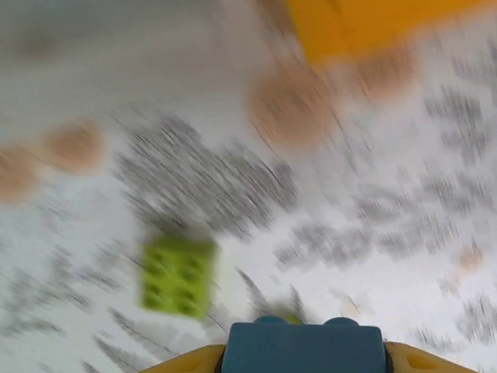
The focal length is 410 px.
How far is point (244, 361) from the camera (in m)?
0.079
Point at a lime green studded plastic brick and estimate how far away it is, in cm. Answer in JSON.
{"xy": [179, 266], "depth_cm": 18.4}
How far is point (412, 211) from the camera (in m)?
0.192
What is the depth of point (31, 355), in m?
0.224
